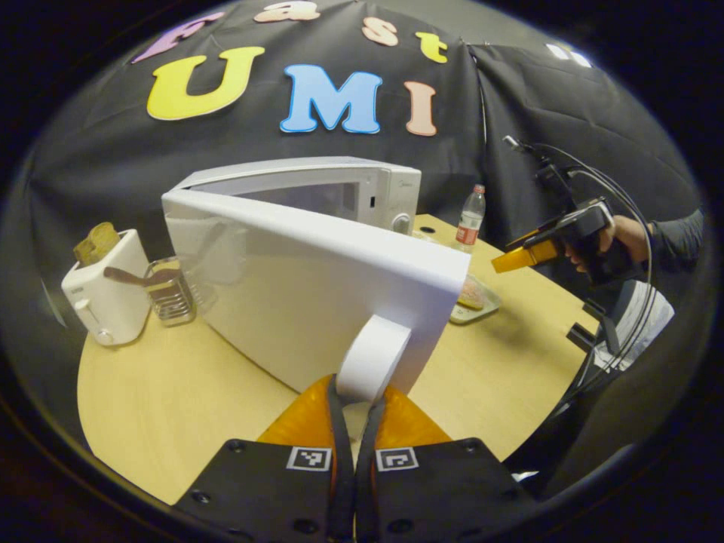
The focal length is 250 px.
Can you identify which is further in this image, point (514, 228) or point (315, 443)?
point (514, 228)

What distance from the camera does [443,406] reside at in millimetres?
288

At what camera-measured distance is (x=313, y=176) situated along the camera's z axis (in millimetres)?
350

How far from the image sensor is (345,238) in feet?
0.40

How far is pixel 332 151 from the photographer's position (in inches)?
27.85

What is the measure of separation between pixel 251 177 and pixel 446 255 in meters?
0.31

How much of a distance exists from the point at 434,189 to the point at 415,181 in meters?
0.62

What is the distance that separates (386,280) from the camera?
113 mm

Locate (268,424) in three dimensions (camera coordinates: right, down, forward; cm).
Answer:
(-12.0, 22.8, 23.8)

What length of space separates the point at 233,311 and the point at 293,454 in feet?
0.71

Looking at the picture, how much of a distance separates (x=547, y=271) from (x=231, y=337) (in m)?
1.34

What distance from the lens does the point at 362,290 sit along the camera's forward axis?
0.12 meters

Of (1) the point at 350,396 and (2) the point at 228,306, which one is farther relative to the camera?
(2) the point at 228,306

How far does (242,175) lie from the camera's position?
0.29 m

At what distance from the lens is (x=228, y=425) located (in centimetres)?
22.2

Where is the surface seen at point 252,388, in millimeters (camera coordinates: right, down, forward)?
(-159, 193, 286)

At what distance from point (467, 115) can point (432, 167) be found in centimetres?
40.7

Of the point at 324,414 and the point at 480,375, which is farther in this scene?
the point at 480,375

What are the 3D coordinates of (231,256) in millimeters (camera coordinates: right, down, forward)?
(-108, -14, 178)

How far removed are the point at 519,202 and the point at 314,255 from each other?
3.856 feet

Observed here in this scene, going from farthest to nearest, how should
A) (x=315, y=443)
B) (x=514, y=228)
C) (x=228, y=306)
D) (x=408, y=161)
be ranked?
(x=514, y=228) > (x=408, y=161) > (x=228, y=306) > (x=315, y=443)

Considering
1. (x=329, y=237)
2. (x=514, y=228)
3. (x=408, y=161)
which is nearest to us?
(x=329, y=237)

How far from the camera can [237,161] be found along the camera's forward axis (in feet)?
1.85
